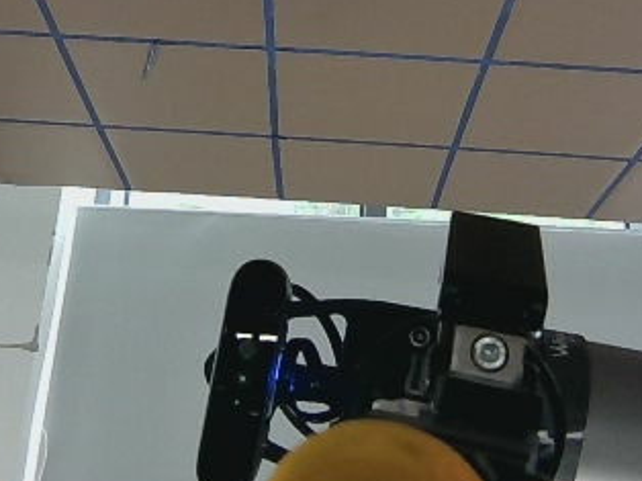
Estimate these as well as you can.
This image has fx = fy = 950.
Measured from the camera, point (632, 103) is 1.12 meters away.
Point (52, 422) lies at a distance from point (559, 373) of about 2.30 meters.
Comparing point (52, 422) and point (193, 50), the smaller distance from the camera belongs to point (193, 50).
Given point (559, 373) and point (479, 142), the farther one from the lens is point (479, 142).
Looking through the camera, point (428, 134) is about 1.23 meters away.
